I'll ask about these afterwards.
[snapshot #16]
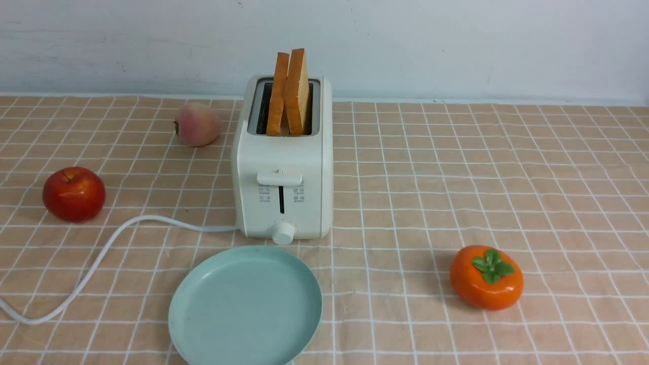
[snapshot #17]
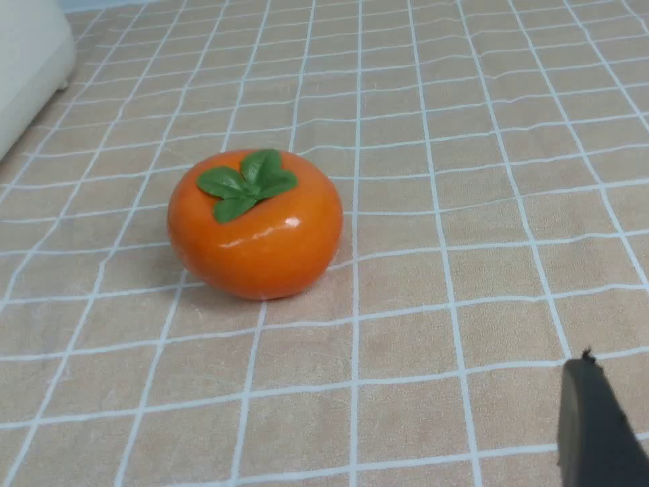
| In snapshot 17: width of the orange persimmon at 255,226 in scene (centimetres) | 8 |
